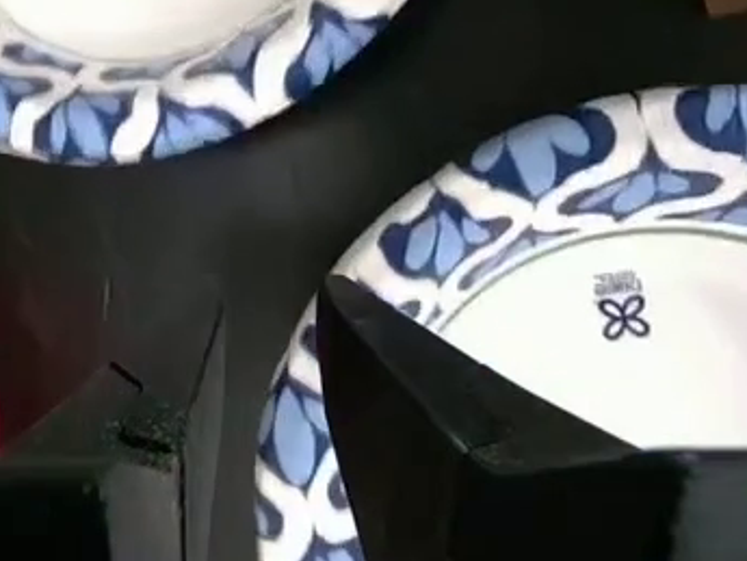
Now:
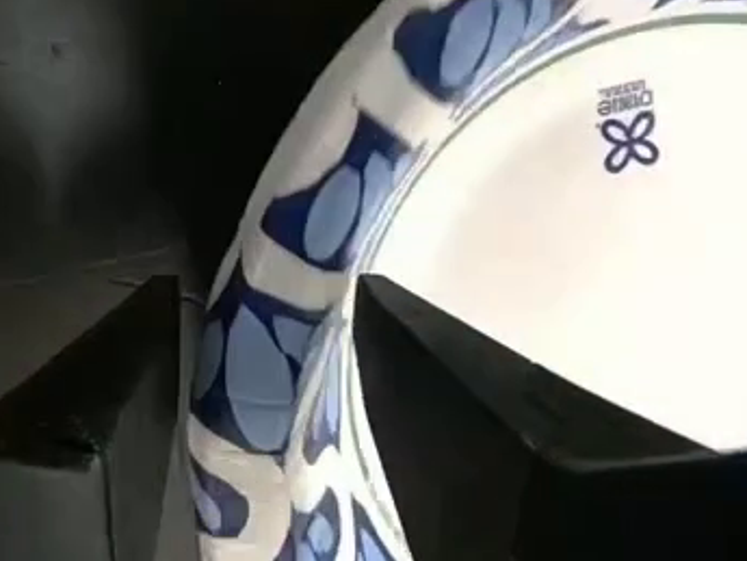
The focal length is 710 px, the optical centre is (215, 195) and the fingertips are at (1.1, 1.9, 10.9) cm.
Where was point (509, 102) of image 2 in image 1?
[511, 282]
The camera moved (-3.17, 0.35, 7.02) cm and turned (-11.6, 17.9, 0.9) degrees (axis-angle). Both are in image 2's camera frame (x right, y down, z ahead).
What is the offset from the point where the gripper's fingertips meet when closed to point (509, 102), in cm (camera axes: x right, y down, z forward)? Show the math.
In image 1: (511, 282)
Lens distortion: small
Corrected for the turn = (511, 282) rotated by (11.6, -17.9, -0.9) degrees = (273, 133)
Parallax in x = 273 − 509 = -236 px
Pixels from centre = 273 − 215 = 58 px
Depth = (focal length × move right − pixels from centre × move ahead) ÷ parallax = (710 × (-3.17) − 58 × 7.02) ÷ (-236) = (-2250.7 − 407.16) ÷ (-236) = -2657.86 ÷ (-236) = 11.3 cm
Right of the camera = (x − centre x) × depth ÷ focal length = (509 − 215) × 11.3 ÷ 710 = 4.7 cm
Down from the camera = (y − centre y) × depth ÷ focal length = (102 − 195) × 11.3 ÷ 710 = -1.5 cm
From the fingertips = (right, down, depth) − fingertips = (4.7, -1.5, 11.3) − (1.1, 1.9, 10.9) = (3.6, -3.4, 0.4) cm
Between the fingers? no
